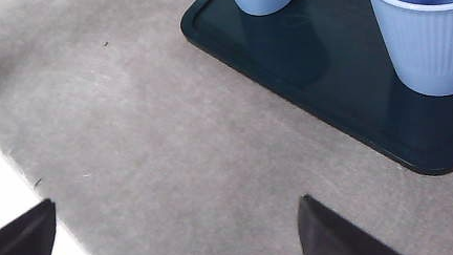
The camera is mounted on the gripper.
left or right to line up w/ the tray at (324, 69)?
I'm going with right.

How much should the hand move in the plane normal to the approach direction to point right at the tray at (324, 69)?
The gripper should go 11.8 cm to the right and 4.2 cm down.

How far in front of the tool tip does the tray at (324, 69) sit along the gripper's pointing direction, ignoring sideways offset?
About 25.5 cm, forward only.

